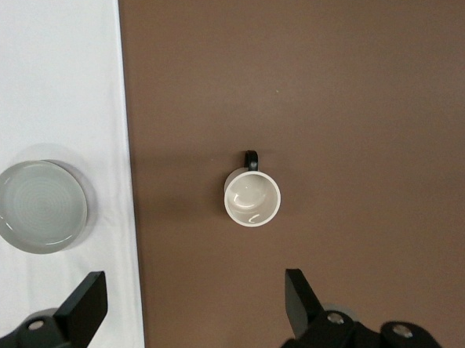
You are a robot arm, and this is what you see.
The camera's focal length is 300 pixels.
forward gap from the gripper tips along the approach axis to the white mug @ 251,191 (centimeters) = 42
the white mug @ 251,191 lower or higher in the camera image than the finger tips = higher
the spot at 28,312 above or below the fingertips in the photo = below
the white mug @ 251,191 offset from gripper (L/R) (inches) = 3 right
